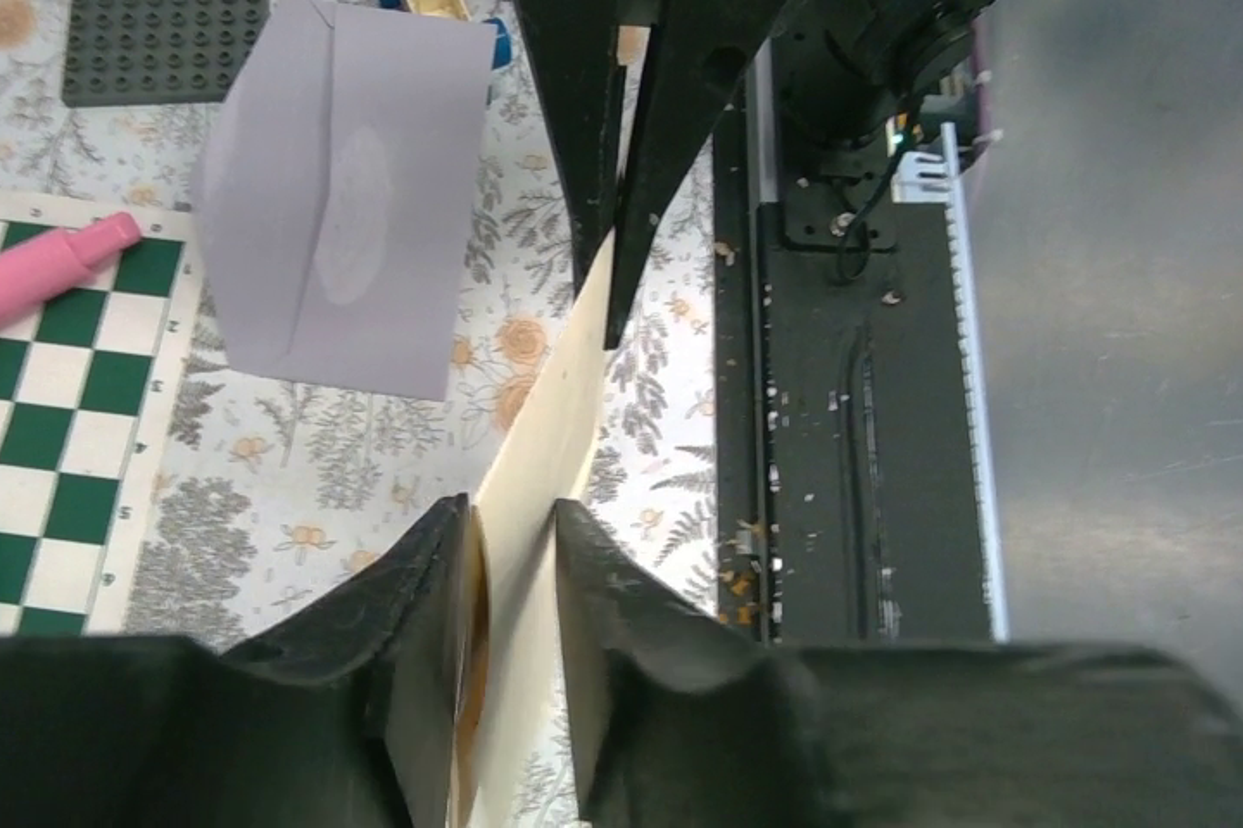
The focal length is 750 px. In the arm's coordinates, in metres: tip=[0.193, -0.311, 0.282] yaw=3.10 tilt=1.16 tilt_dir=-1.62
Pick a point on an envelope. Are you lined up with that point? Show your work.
Envelope: pixel (337, 168)
Going straight down, the gripper lands at: (504, 592)
Offset right in the picture ≈ -0.097 m
Offset up in the picture ≈ 0.235 m
Picture right, in the arm's axes = (cos(yaw), sin(yaw)) = (cos(3.10), sin(3.10)) = (-0.999, 0.042)
Picture up, in the arm's axes = (-sin(yaw), cos(yaw)) = (-0.042, -0.999)
Move = offset right · picture right + offset up · picture up = -0.097 · (-0.999, 0.042) + 0.235 · (-0.042, -0.999) = (0.087, -0.239) m
Target = tip + move = (0.193, -0.311) + (0.087, -0.239) = (0.280, -0.550) m
Distance to move = √(0.087² + (-0.239)²) = 0.254 m
Lined up (within 0.02 m)? 0.254 ≥ 0.02, so no
